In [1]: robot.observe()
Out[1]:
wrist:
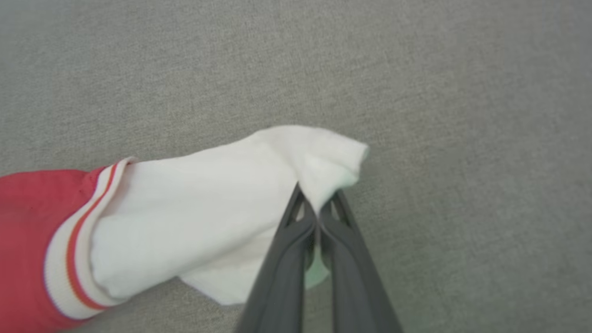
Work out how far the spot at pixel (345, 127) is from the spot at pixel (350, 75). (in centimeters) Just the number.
3.7
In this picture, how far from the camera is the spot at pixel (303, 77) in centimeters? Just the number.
18.2
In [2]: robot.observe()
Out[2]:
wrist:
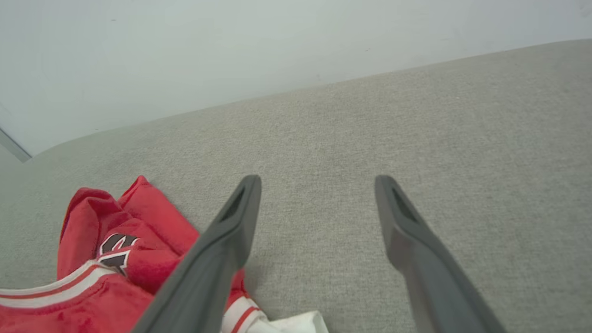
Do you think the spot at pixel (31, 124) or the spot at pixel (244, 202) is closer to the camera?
spot at pixel (244, 202)
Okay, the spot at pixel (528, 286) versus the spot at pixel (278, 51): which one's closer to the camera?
spot at pixel (528, 286)
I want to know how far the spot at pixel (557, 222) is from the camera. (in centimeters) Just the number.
17.4
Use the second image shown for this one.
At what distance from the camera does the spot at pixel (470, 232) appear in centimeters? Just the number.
18.7
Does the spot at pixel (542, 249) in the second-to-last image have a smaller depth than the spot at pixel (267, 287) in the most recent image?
yes
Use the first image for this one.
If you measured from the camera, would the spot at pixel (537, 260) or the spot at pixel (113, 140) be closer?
spot at pixel (537, 260)
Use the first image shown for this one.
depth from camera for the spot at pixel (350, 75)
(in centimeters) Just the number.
17.8
